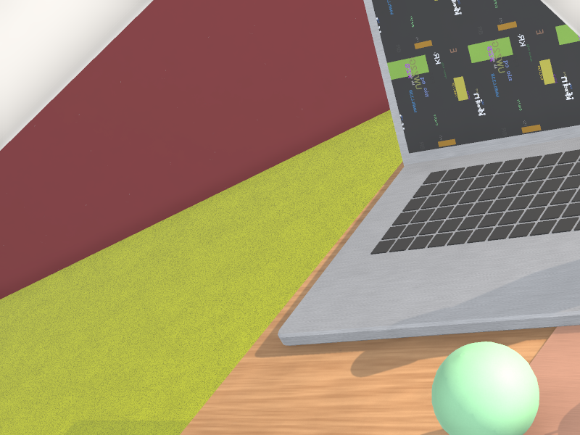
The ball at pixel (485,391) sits 1.0 m from the camera.
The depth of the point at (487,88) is 1.3 m.
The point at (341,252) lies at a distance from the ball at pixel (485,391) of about 0.4 m.
